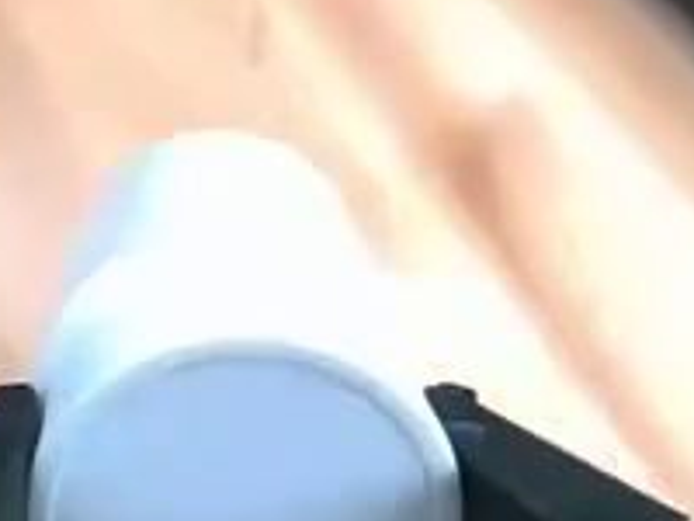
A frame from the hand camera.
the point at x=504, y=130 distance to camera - 364 millimeters
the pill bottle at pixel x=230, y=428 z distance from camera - 88 millimeters
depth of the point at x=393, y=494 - 92 millimeters
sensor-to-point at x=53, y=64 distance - 398 millimeters
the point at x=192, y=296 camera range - 94 millimeters
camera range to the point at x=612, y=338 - 320 millimeters
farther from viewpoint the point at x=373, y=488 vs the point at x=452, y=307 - the point at x=452, y=307
